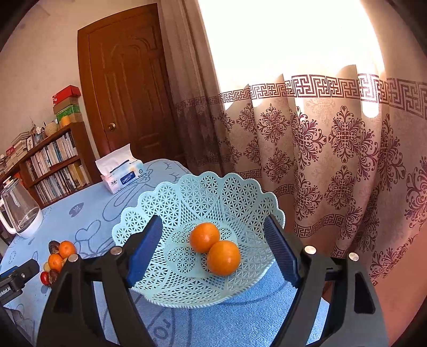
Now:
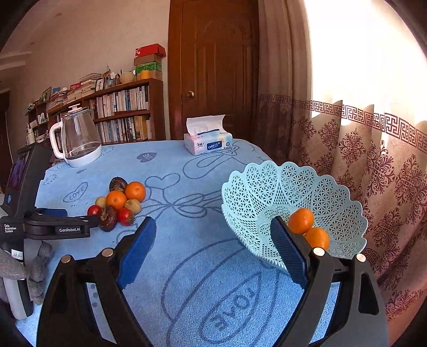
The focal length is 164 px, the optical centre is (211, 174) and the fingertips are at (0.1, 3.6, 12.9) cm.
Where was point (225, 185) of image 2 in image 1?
[116, 227]
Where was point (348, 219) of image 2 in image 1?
[265, 216]
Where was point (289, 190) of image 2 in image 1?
[195, 203]
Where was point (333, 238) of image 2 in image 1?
[252, 242]
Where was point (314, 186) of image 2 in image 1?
[220, 190]
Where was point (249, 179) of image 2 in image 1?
[146, 209]
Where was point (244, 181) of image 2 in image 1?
[141, 213]
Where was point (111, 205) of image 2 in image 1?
[52, 268]
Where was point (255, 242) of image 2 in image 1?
[161, 272]
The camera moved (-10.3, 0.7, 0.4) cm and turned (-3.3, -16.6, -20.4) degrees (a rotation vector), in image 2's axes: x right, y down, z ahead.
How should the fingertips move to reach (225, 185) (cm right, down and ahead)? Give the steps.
In image 1: (116, 227)
Lens distortion: too large to triangulate
Estimated depth ≈ 21.6 cm
Right of the camera = (x - centre x) × depth / focal length = (225 - 211) × 21.6 / 164 = 1.8 cm
Down from the camera = (y - centre y) × depth / focal length = (185 - 174) × 21.6 / 164 = 1.4 cm
Offset = (right, down, depth) - fingertips = (1.8, 1.4, 21.6) - (0.1, 3.6, 12.9) = (1.7, -2.2, 8.7) cm
Between the fingers? no
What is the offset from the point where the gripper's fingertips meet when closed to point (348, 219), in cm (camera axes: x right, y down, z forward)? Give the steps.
In image 1: (265, 216)
Lens distortion: too large to triangulate
Estimated depth ≈ 17.5 cm
Right of the camera ≈ 20.5 cm
Down from the camera ≈ 6.7 cm
Offset = (right, down, depth) - fingertips = (20.5, 6.7, 17.5) - (0.1, 3.6, 12.9) = (20.4, 3.1, 4.6) cm
Between the fingers? no
